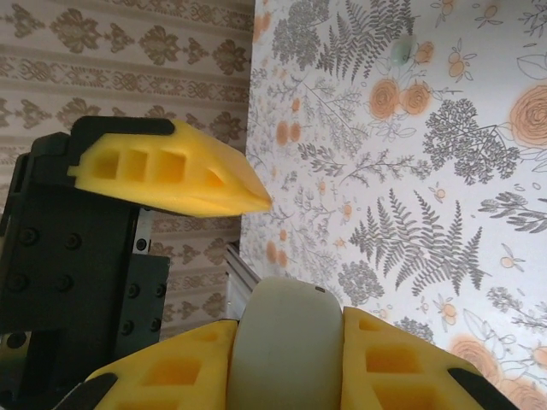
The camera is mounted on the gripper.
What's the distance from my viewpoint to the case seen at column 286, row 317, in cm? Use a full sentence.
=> The camera sees the case seen at column 286, row 317 at a depth of 7.7 centimetres.
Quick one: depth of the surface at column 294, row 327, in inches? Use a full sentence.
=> The z-distance from the camera to the surface at column 294, row 327 is 2.9 inches.
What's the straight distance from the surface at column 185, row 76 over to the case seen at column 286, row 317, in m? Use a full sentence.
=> The Euclidean distance from the surface at column 185, row 76 to the case seen at column 286, row 317 measures 0.665 metres.
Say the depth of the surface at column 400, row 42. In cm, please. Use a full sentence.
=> The camera is separated from the surface at column 400, row 42 by 31.6 centimetres.
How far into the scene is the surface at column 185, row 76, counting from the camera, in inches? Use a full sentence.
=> The camera sees the surface at column 185, row 76 at a depth of 25.7 inches.
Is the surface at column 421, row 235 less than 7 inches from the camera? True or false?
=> false
